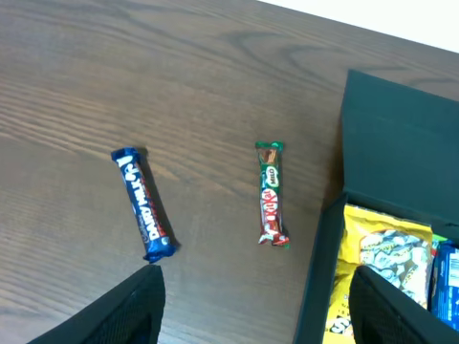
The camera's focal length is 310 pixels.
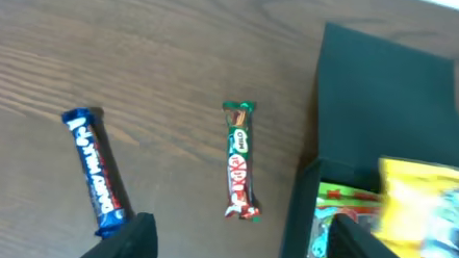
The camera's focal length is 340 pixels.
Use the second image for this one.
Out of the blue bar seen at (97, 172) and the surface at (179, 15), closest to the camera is the blue bar seen at (97, 172).
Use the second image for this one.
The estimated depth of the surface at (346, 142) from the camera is 347 millimeters.
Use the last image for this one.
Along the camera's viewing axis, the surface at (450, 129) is 410 millimeters out.
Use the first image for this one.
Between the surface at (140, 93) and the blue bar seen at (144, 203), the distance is 173 millimeters.
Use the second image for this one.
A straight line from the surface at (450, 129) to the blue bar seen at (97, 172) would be 416 millimeters long.
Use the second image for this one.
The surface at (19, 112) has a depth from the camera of 394 millimeters.
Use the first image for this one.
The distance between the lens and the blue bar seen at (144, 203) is 363 millimeters.
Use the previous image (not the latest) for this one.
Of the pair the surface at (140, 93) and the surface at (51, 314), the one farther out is the surface at (140, 93).
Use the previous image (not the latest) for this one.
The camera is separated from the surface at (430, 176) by 358 millimeters.
